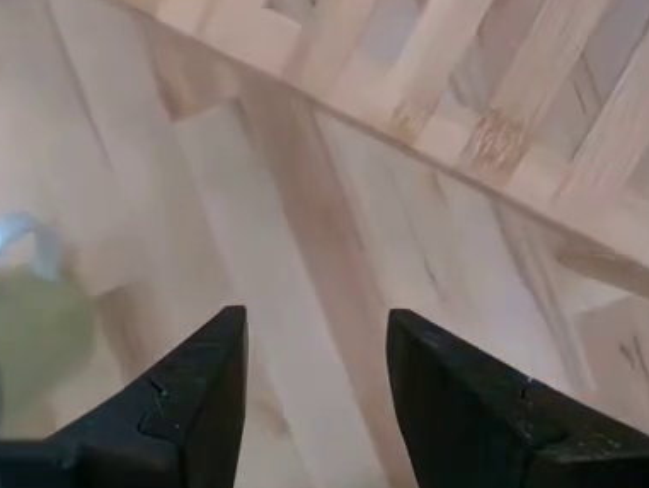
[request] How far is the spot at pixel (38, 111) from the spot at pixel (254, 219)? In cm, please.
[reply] Straight line: 15.4 centimetres.
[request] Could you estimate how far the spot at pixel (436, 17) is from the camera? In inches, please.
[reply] 5.9 inches, roughly.
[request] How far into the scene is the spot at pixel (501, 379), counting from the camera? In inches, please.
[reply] It's about 3.0 inches away.
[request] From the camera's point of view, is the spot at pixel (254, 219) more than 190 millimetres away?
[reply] Yep.
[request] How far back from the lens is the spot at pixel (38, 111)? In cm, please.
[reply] I'd say 32.9 centimetres.
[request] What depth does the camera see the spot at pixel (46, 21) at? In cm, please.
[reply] It's about 32.4 centimetres away.
